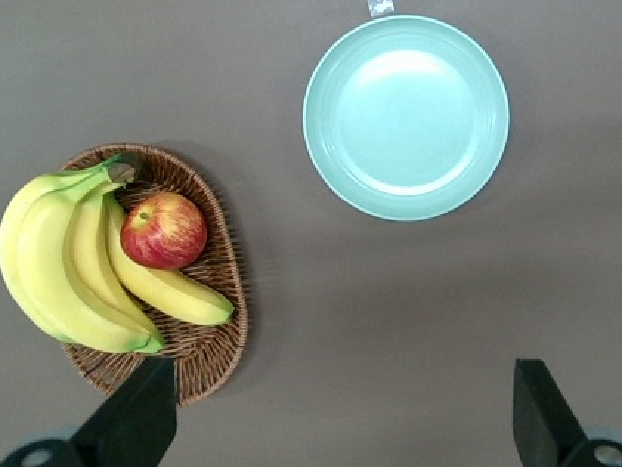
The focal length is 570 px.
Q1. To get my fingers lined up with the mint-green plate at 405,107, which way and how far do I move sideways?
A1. Right 1.3 in.

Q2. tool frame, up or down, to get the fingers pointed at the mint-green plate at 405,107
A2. Up.

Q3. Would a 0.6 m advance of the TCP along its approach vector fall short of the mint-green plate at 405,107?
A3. No.

